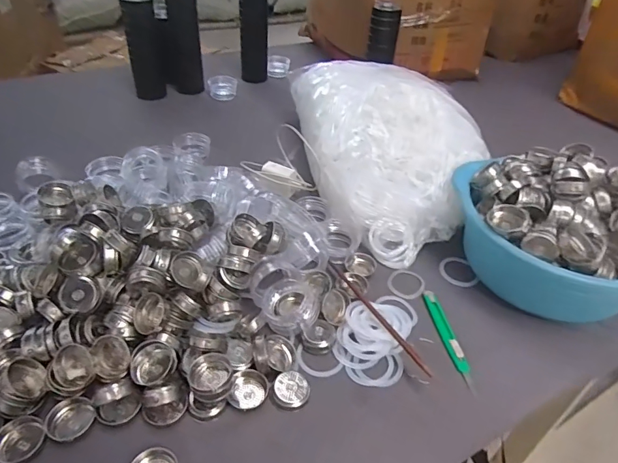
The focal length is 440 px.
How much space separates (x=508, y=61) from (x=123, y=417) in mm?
1439

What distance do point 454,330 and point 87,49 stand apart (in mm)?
2432

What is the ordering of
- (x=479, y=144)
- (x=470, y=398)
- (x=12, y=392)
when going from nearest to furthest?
(x=12, y=392) → (x=470, y=398) → (x=479, y=144)

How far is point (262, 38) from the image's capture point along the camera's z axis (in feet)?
3.646

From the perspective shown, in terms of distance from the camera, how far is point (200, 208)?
23.85 inches

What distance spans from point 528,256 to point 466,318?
115mm

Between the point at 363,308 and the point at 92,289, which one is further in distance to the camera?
the point at 363,308

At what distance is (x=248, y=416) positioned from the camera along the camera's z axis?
0.480 meters

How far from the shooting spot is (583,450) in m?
1.178

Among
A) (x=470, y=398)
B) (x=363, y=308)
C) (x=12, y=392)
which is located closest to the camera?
(x=12, y=392)

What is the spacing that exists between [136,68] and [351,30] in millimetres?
547

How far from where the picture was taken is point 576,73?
1.160 meters

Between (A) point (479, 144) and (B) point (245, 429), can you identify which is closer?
(B) point (245, 429)

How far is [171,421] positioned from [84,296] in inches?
6.99

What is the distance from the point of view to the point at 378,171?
68.2cm

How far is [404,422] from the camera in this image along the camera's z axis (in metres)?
0.482

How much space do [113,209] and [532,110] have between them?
3.631ft

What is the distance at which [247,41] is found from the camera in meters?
1.104

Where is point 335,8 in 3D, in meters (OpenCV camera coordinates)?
(0.071, -0.593, 1.177)

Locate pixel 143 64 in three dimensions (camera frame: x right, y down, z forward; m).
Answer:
(-0.375, -0.380, 1.006)

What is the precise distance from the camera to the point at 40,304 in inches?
20.63

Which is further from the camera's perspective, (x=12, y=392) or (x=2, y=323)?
(x=2, y=323)

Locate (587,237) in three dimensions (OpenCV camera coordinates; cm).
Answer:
(33.0, 0.7, 52.6)
